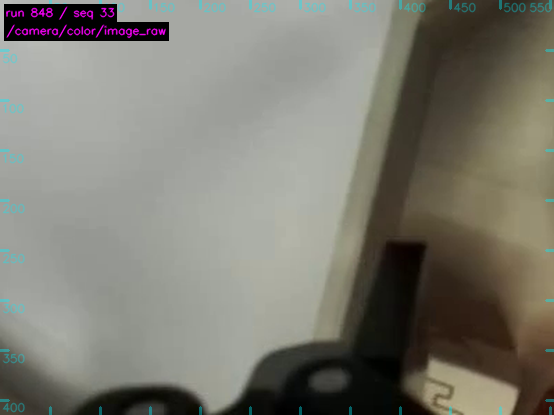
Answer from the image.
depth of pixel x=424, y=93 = 204 mm.
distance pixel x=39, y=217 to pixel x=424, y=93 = 96 mm.
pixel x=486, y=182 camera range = 225 mm.
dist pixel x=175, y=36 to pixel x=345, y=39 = 38 mm.
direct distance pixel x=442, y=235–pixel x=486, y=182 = 16 mm.
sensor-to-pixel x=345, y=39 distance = 230 mm.
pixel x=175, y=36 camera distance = 238 mm.
